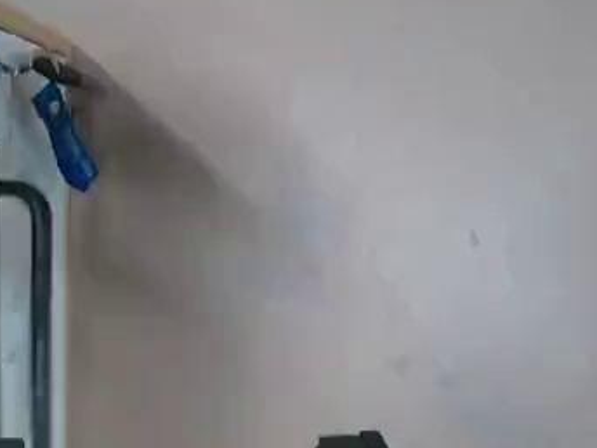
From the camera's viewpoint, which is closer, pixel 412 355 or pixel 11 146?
pixel 11 146

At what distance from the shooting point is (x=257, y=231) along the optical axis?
1.515 feet

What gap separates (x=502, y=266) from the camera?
471mm

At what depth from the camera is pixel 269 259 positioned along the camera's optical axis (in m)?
0.464

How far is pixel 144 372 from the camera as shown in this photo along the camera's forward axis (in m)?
0.469

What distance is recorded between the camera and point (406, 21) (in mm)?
451

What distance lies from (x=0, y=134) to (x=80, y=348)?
0.199 m

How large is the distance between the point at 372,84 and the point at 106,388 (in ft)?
0.922

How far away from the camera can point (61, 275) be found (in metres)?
0.457

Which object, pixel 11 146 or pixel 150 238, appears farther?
pixel 150 238

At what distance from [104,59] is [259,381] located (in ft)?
0.810

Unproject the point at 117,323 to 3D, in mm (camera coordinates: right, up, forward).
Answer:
(-129, -71, 464)

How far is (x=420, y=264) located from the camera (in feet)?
1.538

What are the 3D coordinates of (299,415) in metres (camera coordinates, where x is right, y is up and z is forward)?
(0.000, -0.136, 0.476)

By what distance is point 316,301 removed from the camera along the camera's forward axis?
46.8 cm

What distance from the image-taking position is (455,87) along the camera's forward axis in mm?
457

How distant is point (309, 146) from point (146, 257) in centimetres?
13.6

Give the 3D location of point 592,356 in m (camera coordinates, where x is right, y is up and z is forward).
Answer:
(0.198, -0.091, 0.480)

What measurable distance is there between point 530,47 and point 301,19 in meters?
0.149

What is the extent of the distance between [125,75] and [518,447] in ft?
1.226

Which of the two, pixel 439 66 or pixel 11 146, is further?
pixel 439 66
